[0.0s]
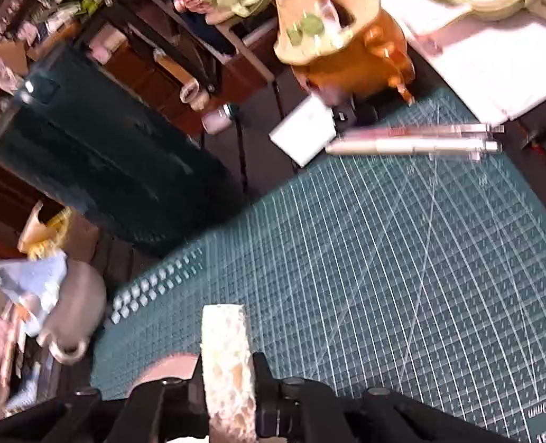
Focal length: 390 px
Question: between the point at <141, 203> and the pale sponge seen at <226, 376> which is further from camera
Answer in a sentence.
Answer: That's the point at <141, 203>.

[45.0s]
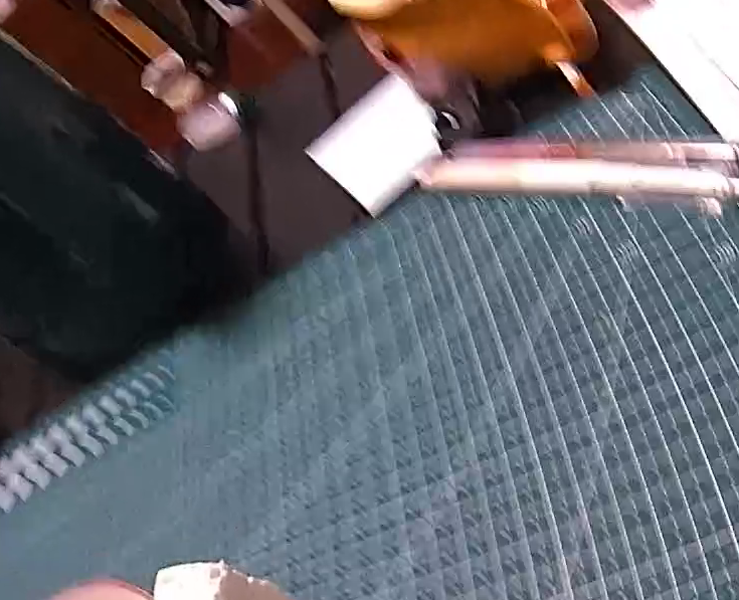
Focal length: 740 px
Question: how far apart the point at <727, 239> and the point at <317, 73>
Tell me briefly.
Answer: Roughly 11.6 in in a straight line.

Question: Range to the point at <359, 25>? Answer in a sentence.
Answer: That's 13.1 in.

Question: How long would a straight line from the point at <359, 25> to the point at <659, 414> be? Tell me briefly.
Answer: Looks like 8.5 in.

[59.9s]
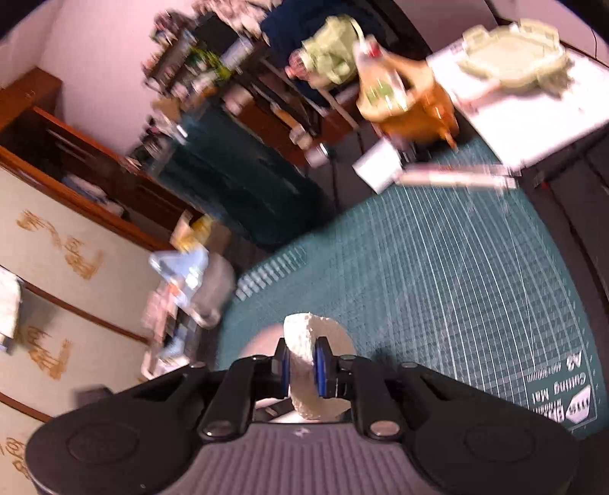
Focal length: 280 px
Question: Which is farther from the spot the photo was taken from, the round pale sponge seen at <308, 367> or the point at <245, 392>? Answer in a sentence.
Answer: I think the round pale sponge seen at <308, 367>.

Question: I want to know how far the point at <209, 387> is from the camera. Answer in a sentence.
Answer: It's 3.3 in away.

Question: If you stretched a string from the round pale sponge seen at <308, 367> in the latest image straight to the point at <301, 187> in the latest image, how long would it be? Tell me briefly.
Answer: Somewhere around 12.3 in.

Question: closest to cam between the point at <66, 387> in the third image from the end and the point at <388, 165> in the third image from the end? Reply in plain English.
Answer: the point at <388, 165> in the third image from the end

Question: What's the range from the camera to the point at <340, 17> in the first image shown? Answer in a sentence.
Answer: It's about 10.9 in away.

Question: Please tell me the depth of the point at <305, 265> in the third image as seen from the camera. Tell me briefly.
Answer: Close to 14.4 in.

